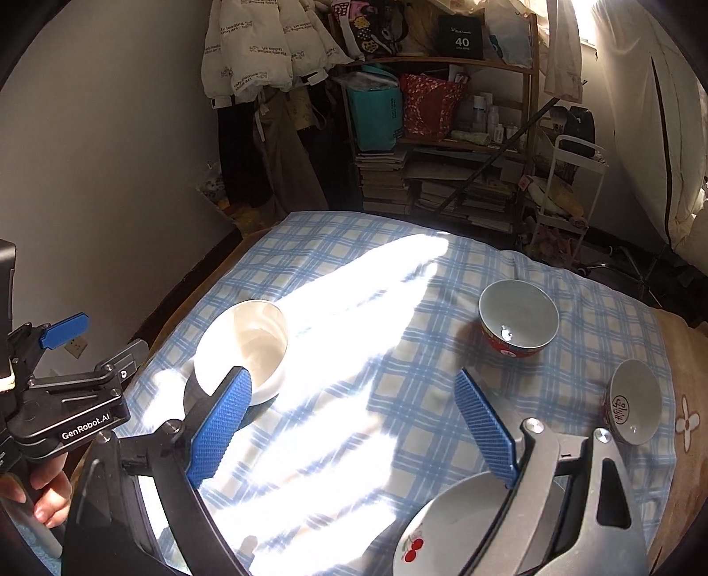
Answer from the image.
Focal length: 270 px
| camera range to pixel (172, 195) | 91.8 centimeters |
| closest to lens, pixel (380, 67) or pixel (190, 235) | pixel (380, 67) |
| closer one (pixel (507, 456), pixel (188, 172)) | pixel (507, 456) |
| pixel (451, 75) or pixel (170, 299) in front | pixel (451, 75) |
| d(pixel (507, 456), pixel (188, 172)) | 128.8 centimeters |
| pixel (170, 299) ↔ pixel (380, 67) distance | 127.9 centimeters |
